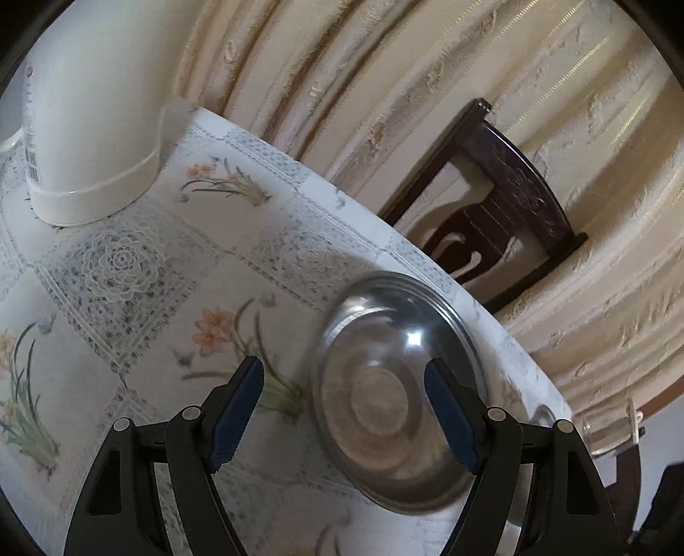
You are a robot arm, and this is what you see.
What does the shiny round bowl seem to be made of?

Metal, likely stainless steel

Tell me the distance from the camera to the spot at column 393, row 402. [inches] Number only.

6.7

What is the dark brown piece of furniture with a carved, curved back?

A chair

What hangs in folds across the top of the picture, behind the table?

A beige curtain

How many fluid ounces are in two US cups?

There are 16 US fluid ounces in two US cups.

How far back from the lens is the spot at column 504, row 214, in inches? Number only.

18.1

